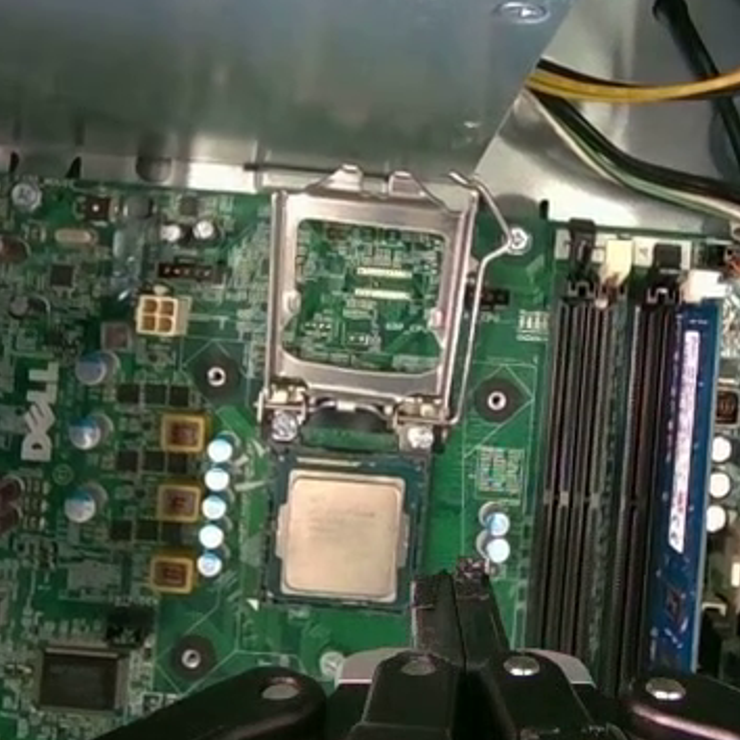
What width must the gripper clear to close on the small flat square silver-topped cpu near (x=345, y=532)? 0.034 m.
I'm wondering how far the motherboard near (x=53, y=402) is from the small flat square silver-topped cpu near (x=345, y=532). 0.086 m.
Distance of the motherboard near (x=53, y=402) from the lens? 0.222 m.
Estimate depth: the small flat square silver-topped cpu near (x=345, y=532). 0.217 m.
